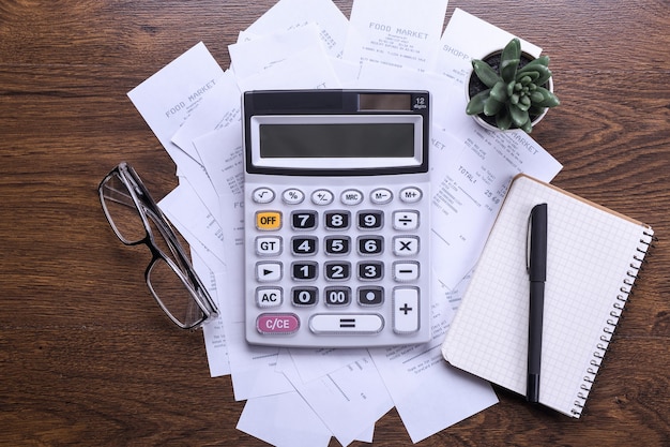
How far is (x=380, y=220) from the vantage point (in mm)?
693

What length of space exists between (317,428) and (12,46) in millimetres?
536

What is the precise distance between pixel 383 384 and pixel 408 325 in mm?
78

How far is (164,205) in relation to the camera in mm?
728

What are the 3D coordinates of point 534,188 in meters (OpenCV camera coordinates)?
(0.22, -0.04, 0.72)

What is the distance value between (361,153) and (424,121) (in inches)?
2.9

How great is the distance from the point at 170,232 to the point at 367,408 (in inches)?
11.4

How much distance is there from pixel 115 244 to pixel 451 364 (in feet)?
1.29

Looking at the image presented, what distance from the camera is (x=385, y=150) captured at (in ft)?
2.27

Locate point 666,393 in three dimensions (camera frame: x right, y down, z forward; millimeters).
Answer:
(365, 187, 729)

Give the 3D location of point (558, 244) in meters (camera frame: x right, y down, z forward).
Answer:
(0.24, 0.02, 0.72)

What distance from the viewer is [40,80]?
73cm

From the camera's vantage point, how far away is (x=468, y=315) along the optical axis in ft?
2.37

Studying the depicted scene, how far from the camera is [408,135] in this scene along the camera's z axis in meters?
0.69

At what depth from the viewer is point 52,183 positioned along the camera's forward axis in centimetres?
73

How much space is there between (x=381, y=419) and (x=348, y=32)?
0.43 metres

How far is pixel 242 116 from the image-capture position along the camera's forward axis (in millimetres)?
684

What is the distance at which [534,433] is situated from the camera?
0.73 meters
